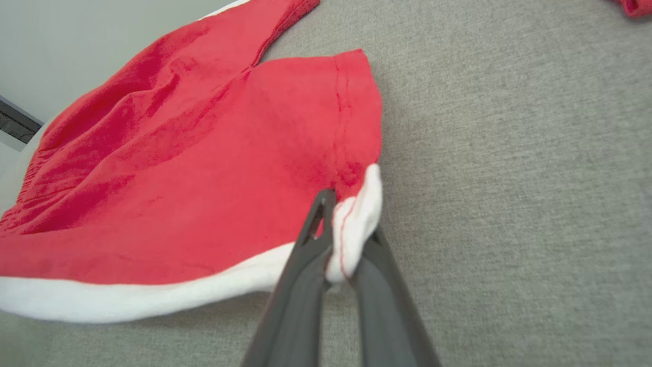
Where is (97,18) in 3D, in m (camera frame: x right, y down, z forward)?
(-0.558, -0.403, 0.748)

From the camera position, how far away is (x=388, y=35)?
0.208m

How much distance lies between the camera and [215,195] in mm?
193

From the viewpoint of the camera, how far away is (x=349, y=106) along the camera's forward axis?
160mm

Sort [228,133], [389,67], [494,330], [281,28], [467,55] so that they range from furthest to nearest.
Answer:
[281,28] → [228,133] → [389,67] → [467,55] → [494,330]

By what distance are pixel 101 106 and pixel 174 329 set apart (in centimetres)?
24.1

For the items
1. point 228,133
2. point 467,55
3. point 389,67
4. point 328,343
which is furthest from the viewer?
point 228,133

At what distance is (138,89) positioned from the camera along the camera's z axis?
0.314 m

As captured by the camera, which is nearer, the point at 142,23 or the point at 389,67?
the point at 389,67

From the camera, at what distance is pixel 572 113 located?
0.426 ft

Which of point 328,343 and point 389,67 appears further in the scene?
point 389,67

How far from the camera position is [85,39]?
800mm

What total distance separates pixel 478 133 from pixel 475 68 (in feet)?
0.139

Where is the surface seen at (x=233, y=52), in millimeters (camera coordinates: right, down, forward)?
(-80, -115, 275)

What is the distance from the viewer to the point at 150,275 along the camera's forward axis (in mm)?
167

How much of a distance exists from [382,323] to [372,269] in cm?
1.3

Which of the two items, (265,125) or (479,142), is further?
(265,125)

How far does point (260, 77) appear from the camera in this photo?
19.9 cm

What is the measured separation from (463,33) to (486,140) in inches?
3.06

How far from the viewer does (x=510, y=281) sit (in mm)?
114

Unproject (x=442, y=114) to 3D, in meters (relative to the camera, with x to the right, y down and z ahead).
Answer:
(0.059, -0.035, 0.158)

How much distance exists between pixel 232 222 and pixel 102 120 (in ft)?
0.638

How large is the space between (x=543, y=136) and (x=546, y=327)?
0.248ft
